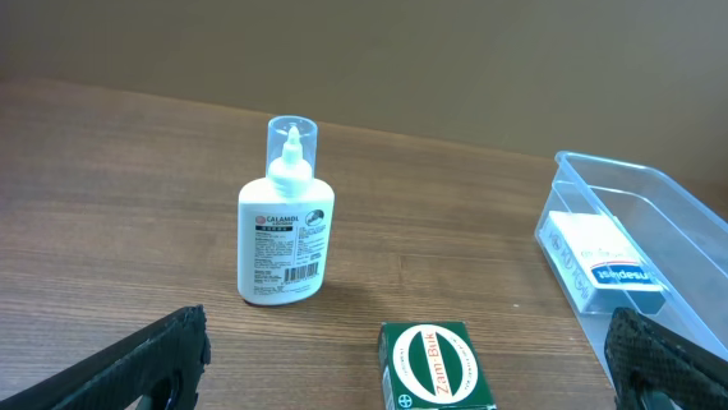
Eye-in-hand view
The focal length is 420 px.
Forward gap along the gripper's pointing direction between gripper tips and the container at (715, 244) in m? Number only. 0.242
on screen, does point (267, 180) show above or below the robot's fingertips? above
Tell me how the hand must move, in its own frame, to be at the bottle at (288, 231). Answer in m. left 0.080, then down 0.078, then forward 0.160
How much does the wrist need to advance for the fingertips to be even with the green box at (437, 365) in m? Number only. 0.114
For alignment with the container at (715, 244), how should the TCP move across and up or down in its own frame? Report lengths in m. right 0.281, then down 0.145
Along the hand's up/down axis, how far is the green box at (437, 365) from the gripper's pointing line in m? down 0.149
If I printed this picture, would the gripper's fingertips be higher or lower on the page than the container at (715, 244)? lower
